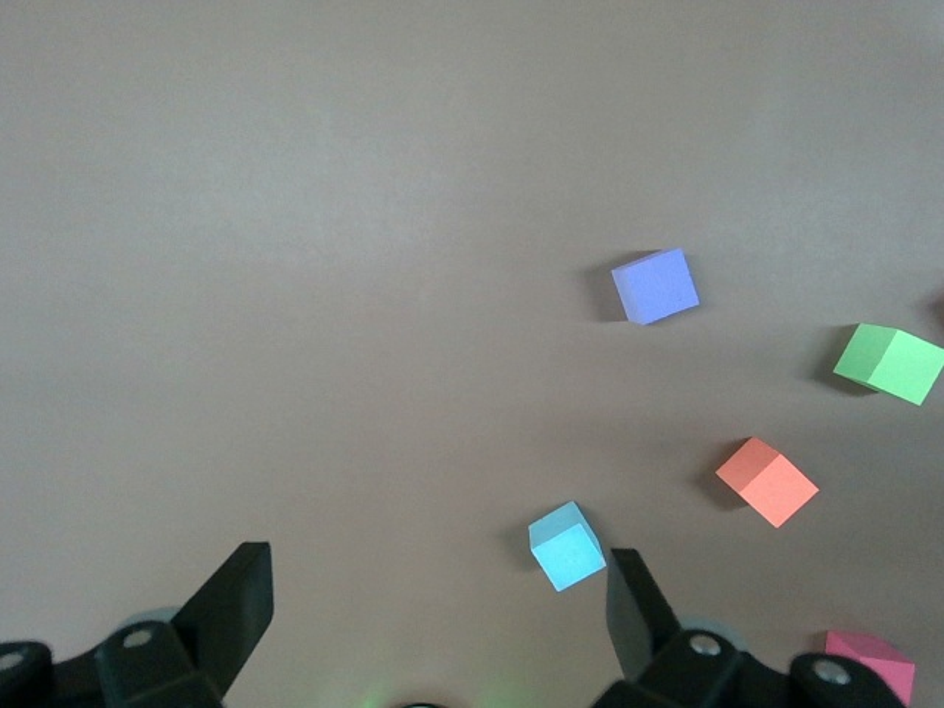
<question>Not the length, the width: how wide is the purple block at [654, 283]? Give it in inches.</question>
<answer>2.7 in, roughly.</answer>
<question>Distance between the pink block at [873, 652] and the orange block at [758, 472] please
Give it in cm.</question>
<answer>About 27.1 cm, straight-line.</answer>
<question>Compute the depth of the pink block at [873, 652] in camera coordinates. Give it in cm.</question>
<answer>Somewhere near 64.5 cm.</answer>
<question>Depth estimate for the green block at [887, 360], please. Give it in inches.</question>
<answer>I'd estimate 22.1 in.</answer>
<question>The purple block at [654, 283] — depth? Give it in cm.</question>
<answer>It's 56.1 cm away.</answer>
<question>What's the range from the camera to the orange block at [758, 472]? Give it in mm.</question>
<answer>Estimated at 594 mm.</answer>
